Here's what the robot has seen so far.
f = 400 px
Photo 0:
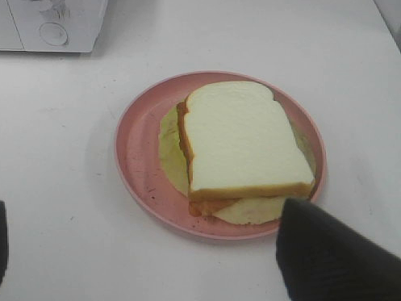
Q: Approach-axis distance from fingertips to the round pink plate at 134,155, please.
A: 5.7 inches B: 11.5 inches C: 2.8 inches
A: B
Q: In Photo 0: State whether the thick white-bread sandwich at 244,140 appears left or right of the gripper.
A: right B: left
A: A
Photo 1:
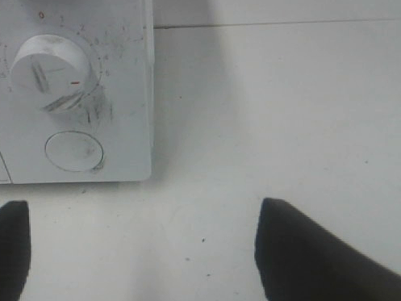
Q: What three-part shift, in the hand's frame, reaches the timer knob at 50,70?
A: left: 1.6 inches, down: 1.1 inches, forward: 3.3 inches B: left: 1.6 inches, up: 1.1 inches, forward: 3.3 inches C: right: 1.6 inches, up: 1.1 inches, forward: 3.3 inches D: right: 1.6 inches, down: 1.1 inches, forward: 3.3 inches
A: B
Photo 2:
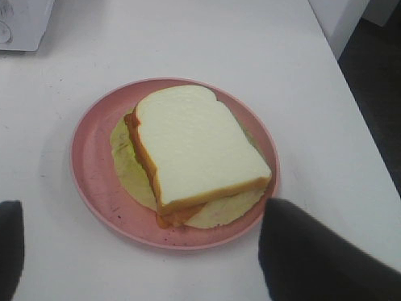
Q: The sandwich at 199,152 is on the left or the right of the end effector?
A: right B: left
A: A
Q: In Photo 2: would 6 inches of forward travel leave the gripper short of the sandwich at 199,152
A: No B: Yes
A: B
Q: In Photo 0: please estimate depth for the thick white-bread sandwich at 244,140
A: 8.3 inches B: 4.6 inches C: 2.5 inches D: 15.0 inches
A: D
